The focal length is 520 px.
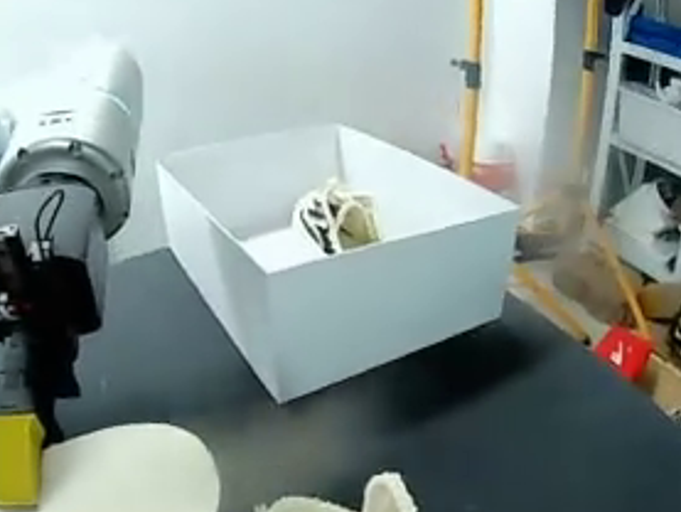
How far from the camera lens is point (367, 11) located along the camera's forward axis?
1.591 m

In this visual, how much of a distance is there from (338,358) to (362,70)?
1.424 metres

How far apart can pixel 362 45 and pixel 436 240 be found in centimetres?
136.1

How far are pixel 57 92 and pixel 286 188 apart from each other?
0.470 m

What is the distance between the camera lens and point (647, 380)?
1.520m

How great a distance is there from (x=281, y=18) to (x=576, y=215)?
1.428 m

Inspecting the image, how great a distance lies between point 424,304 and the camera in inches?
19.99

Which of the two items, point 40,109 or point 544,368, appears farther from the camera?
point 544,368

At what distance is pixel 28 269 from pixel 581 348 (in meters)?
0.546

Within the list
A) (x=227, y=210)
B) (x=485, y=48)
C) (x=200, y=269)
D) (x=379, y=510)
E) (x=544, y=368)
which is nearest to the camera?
(x=379, y=510)

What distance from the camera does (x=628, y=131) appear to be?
1959 millimetres

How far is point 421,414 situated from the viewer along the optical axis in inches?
17.87

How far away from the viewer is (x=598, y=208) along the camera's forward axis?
2.292m

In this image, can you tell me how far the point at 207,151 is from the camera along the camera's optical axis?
27.53 inches

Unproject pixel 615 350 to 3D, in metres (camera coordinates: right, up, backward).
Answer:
(0.865, -0.256, -1.434)

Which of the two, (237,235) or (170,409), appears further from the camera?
(237,235)

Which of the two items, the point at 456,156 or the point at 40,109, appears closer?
the point at 40,109

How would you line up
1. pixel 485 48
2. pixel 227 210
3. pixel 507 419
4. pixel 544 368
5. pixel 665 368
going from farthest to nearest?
pixel 485 48 → pixel 665 368 → pixel 227 210 → pixel 544 368 → pixel 507 419

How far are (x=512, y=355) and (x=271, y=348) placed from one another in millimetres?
265

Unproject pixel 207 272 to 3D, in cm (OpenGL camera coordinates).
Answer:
(-14.6, -1.6, -56.0)

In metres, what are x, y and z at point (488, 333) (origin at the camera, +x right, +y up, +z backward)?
(0.167, -0.082, -0.562)

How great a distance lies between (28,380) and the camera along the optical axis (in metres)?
0.190

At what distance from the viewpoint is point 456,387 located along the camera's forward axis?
0.488 m
